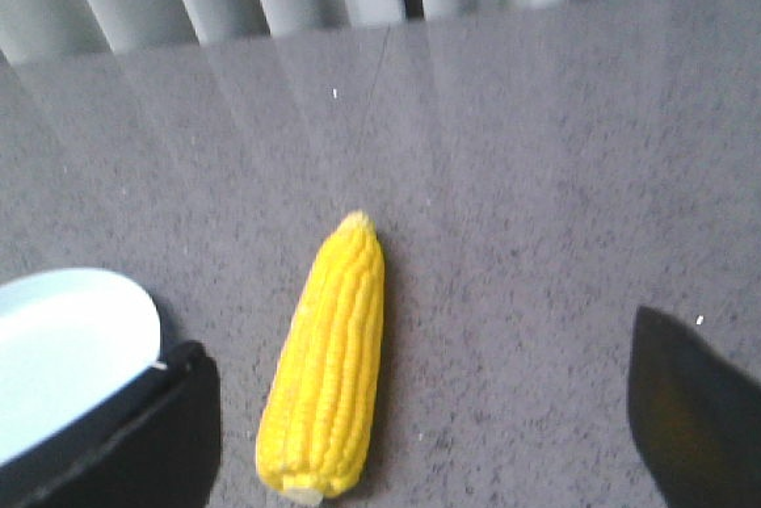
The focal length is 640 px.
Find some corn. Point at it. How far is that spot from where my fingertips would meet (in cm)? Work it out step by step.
Where the fingertips would meet: at (432, 382), depth: about 11.7 cm
Corn: at (312, 437), depth: about 28.4 cm
Forward = object depth - fingertip depth = 28.4 - 11.7 = 16.7 cm
Right of the fingertips: about -4.8 cm
Down from the fingertips: about 7.0 cm
Distance = sqrt(forward^2 + right^2 + down^2) = sqrt(16.7^2 + (-4.8)^2 + 7.0^2) = 18.7 cm
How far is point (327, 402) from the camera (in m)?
0.295
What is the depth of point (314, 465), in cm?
27.9
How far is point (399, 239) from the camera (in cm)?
43.3
